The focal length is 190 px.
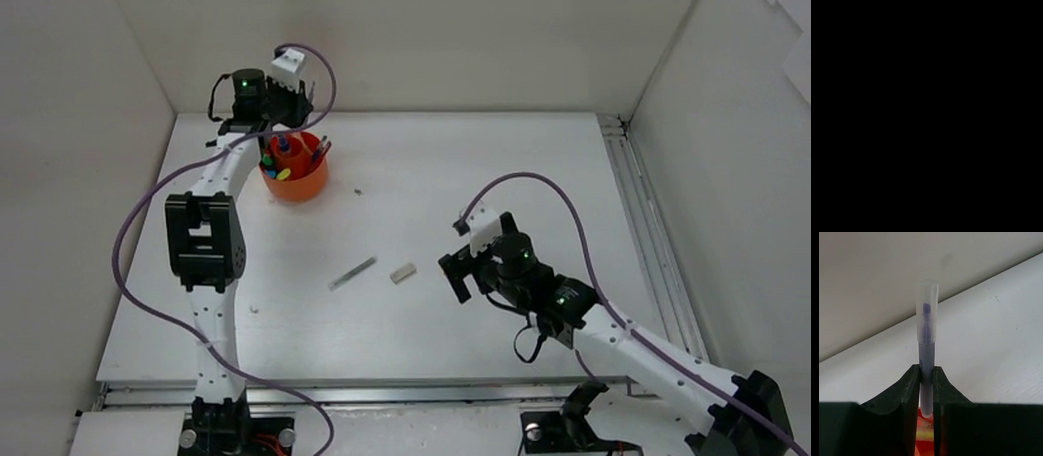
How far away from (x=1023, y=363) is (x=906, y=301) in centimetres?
21.5

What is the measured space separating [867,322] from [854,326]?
19mm

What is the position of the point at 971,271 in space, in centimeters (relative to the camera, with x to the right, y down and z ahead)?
(7.1, -12.6, 33.3)

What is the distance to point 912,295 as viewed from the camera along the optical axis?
305 mm

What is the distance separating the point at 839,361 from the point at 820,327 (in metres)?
0.085

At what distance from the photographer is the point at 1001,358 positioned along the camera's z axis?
313 millimetres

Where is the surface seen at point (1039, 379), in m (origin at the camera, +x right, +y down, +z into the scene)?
(0.171, 0.055, 0.297)

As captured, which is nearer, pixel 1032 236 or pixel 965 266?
pixel 965 266

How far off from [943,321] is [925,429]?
0.200 metres

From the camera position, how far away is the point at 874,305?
0.912 feet

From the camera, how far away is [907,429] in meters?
0.082

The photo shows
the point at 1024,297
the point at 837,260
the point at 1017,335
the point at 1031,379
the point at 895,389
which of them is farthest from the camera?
the point at 1024,297

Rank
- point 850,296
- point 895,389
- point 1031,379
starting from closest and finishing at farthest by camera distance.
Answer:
point 895,389
point 850,296
point 1031,379

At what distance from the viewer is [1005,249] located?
0.330m

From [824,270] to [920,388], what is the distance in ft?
0.514

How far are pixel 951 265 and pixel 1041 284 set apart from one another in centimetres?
19.2

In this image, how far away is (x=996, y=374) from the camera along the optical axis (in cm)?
30.4

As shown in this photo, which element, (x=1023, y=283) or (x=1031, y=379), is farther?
(x=1023, y=283)

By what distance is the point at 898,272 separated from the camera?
9.84 inches

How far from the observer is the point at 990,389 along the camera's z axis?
0.295 metres

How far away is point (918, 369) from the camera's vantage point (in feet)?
0.445

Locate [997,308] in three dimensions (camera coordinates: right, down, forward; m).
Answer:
(0.121, -0.066, 0.349)

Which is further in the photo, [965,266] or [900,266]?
[965,266]
